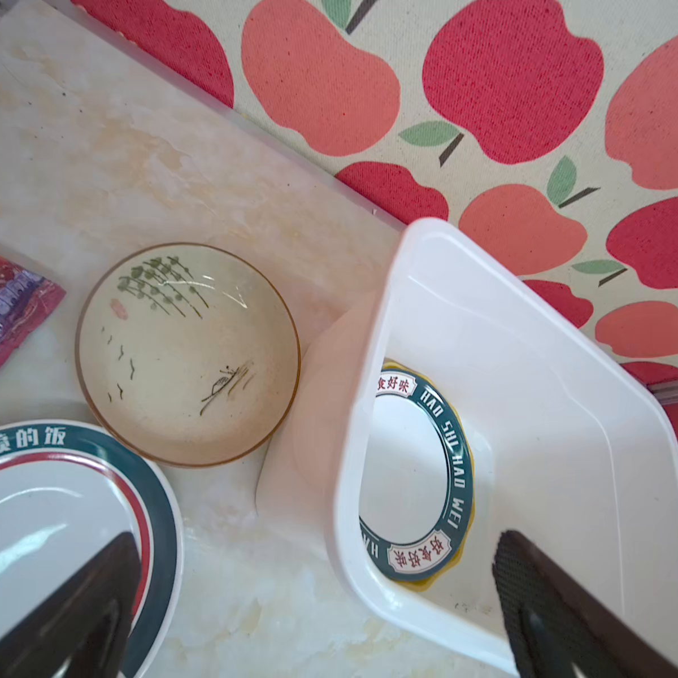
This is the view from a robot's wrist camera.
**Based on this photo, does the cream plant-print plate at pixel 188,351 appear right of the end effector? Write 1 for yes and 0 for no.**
0

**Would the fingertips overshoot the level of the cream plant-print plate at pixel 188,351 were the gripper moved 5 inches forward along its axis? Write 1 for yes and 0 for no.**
0

